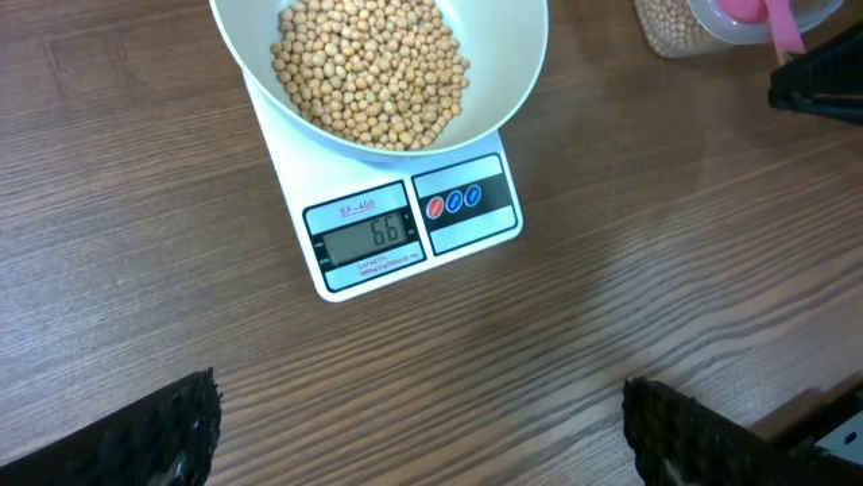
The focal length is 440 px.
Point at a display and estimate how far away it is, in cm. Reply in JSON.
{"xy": [370, 236], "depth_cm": 28.2}
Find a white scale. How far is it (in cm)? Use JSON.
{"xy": [391, 218], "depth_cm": 28.6}
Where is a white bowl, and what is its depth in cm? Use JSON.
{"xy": [499, 26], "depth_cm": 26.8}
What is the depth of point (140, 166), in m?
0.263
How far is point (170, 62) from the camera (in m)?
0.273
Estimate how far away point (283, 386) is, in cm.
27.5
